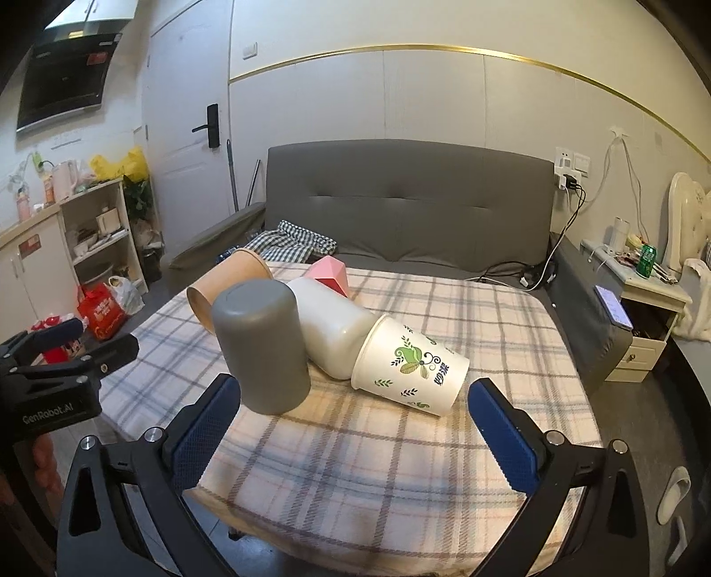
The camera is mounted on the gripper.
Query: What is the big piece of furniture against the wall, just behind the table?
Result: It is a grey sofa with a padded backrest.
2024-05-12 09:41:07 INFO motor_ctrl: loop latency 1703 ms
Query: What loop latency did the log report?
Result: 1703 ms
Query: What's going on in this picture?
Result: A gripper's open jaws face a group of cups and containers on a cloth-covered table in a lived-in room.
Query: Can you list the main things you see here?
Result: Table, cloth, cups, other containers, pink object, sofa, door, shelves, side table, gripper jaws
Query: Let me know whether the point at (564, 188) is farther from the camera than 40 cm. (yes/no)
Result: Yes
